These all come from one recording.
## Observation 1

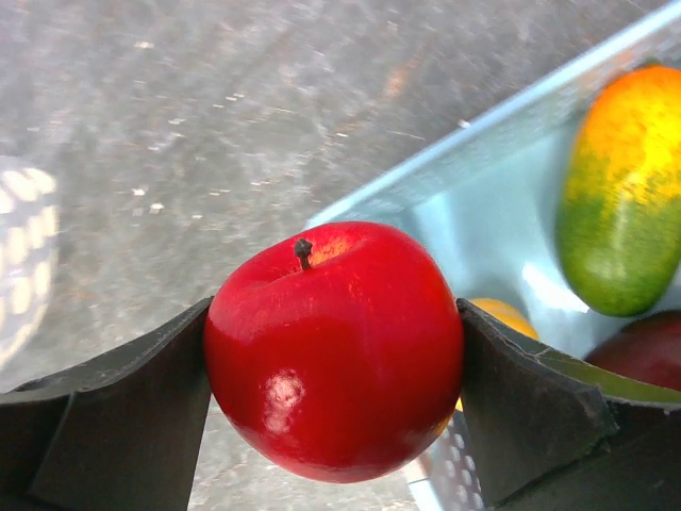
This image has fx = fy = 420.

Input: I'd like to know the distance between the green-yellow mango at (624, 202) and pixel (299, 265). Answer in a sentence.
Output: The segment joining the green-yellow mango at (624, 202) and pixel (299, 265) has a length of 0.155 metres.
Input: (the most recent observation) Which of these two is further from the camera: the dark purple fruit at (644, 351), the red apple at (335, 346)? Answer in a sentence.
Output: Depth comparison of the dark purple fruit at (644, 351) and the red apple at (335, 346): the farther is the dark purple fruit.
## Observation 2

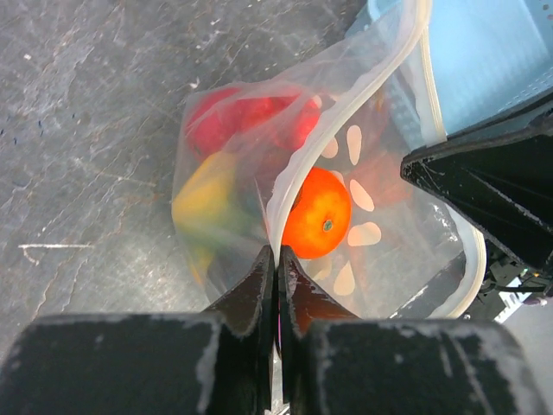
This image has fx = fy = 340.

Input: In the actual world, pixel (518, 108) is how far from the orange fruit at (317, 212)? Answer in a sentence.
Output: Going straight from pixel (518, 108) to the orange fruit at (317, 212) covers 0.143 metres.
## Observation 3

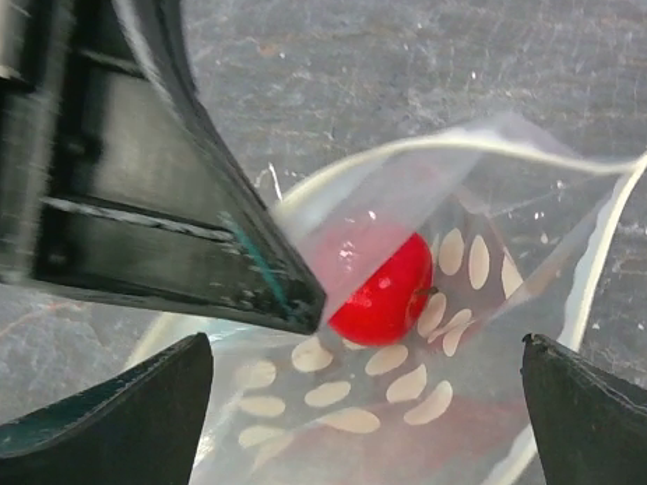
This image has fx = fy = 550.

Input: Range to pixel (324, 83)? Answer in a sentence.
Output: Relative to the camera, pixel (324, 83) sits at a depth of 0.503 metres.
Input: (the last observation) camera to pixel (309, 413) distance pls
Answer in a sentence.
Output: Pixel (309, 413) appears at a camera distance of 0.378 metres.
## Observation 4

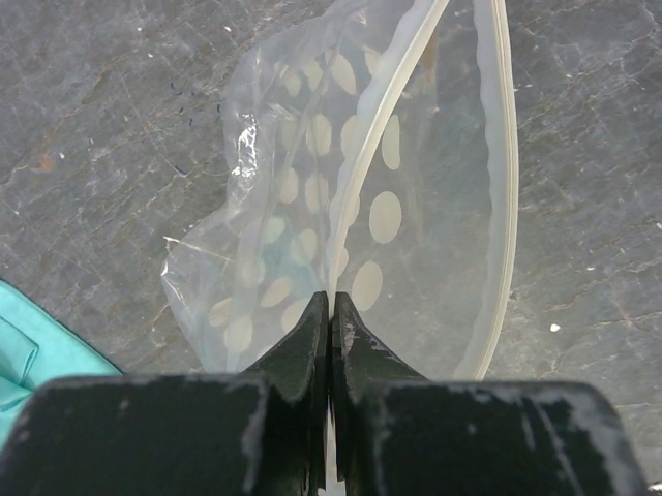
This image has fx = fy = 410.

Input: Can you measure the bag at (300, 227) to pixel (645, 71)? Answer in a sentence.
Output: The distance separating the bag at (300, 227) and pixel (645, 71) is roughly 0.289 metres.
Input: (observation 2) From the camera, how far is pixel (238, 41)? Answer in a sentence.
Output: The camera is separated from pixel (238, 41) by 0.374 metres.
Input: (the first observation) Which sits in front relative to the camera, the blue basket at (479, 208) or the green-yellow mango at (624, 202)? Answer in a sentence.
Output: Between the blue basket at (479, 208) and the green-yellow mango at (624, 202), the one more in the foreground is the green-yellow mango.
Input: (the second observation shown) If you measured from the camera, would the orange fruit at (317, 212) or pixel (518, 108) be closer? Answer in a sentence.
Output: When the orange fruit at (317, 212) and pixel (518, 108) are compared by distance to the camera, the closer is pixel (518, 108).
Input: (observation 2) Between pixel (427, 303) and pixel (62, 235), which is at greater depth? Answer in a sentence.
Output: Comparing pixel (62, 235) and pixel (427, 303), the more distant object is pixel (427, 303).
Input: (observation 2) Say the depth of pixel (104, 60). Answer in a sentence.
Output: The camera sees pixel (104, 60) at a depth of 0.342 metres.
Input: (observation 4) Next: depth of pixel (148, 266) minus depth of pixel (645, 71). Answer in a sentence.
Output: The distance from the camera to pixel (148, 266) minus the distance to pixel (645, 71) comes out to 0.064 metres.
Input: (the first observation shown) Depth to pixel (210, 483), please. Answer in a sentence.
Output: The picture puts pixel (210, 483) at a depth of 0.366 metres.
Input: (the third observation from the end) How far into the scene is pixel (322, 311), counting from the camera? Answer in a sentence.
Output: Pixel (322, 311) appears at a camera distance of 0.079 metres.
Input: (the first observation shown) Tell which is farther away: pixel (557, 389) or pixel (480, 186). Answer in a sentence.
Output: Comparing pixel (557, 389) with pixel (480, 186), the object at greater depth is pixel (480, 186).
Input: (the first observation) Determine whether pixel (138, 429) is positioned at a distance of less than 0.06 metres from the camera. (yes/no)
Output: No.
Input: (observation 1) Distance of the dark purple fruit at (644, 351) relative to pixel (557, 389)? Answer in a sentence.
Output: The distance from pixel (557, 389) to the dark purple fruit at (644, 351) is 0.160 metres.
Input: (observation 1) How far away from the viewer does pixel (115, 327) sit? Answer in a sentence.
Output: The z-distance from the camera to pixel (115, 327) is 0.397 metres.
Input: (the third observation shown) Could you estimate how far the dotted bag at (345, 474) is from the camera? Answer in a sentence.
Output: The dotted bag at (345, 474) has a depth from the camera of 0.351 metres.
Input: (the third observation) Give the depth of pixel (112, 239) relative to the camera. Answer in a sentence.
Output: The estimated depth of pixel (112, 239) from the camera is 0.155 metres.
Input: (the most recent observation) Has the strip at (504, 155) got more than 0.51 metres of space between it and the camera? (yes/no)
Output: No.
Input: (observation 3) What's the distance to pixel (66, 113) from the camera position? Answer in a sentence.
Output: Pixel (66, 113) lies at roughly 0.142 metres from the camera.
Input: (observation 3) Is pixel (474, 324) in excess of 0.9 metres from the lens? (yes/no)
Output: No.
